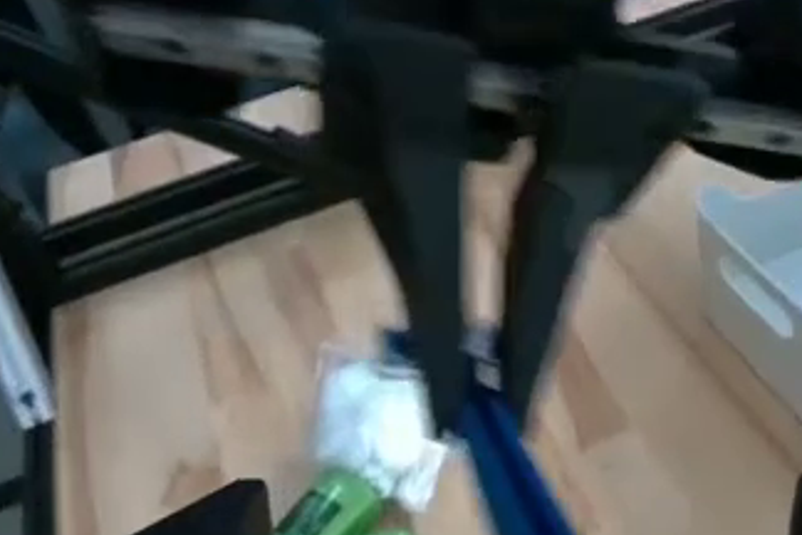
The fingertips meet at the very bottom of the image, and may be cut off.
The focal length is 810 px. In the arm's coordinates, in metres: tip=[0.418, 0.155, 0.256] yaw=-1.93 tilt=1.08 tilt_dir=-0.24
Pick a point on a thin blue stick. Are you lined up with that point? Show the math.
Thin blue stick: at (516, 513)
Going straight down, the gripper lands at: (552, 522)
Gap right in the image ≈ -0.004 m
Gap up in the image ≈ 0.000 m
Image right, in the arm's axes = (cos(yaw), sin(yaw)) = (cos(-1.93), sin(-1.93)) = (-0.352, -0.936)
Image up, in the arm's axes = (-sin(yaw), cos(yaw)) = (0.936, -0.352)
Move = gap right × image right + gap up × image up = -0.004 × (-0.352, -0.936) + 0.000 × (0.936, -0.352) = (0.001, 0.004) m
Goal = tip + move = (0.418, 0.155) + (0.001, 0.004) = (0.419, 0.159) m
Distance to move = √(0.001² + 0.004²) = 0.004 m
Lined up (within 0.02 m)? 0.004 < 0.02, so yes
